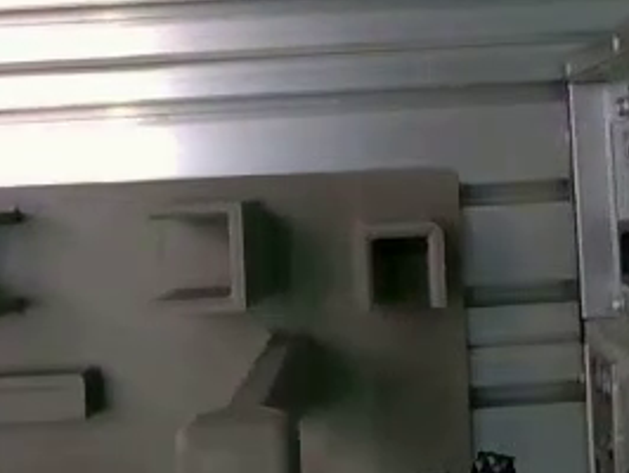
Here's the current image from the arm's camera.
what depth is pixel (410, 374) at
(Unit: centimetres)
Answer: 36.6
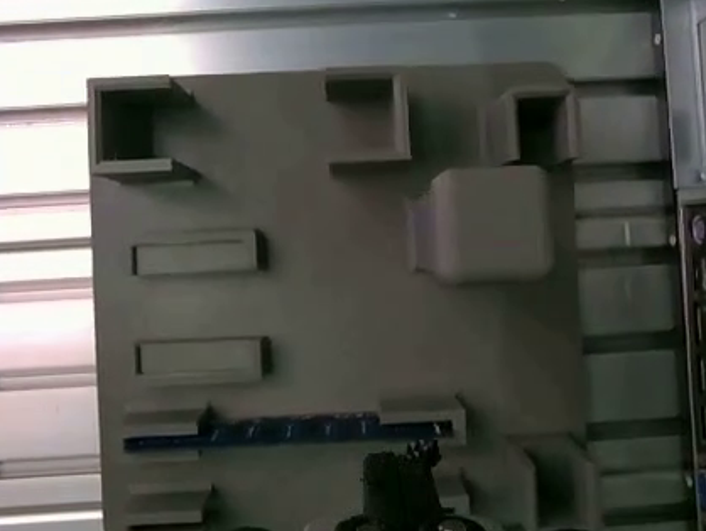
what depth is pixel (195, 197) at
(Unit: centimetres)
Answer: 29.7
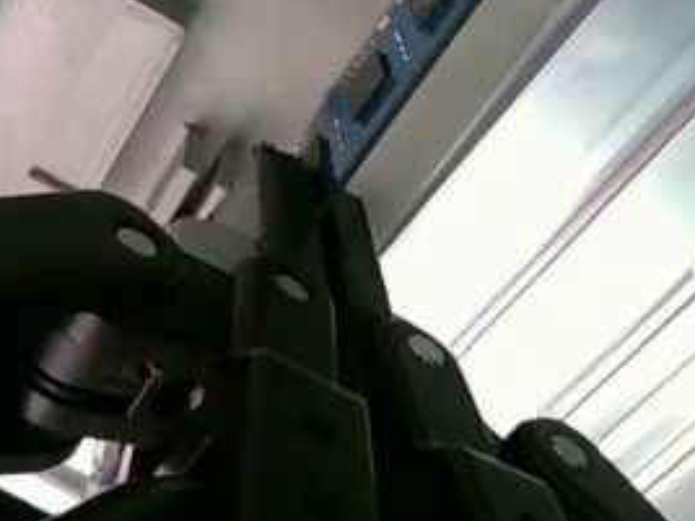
what depth is pixel (110, 276) at
(Unit: centimetres)
Answer: 10.8
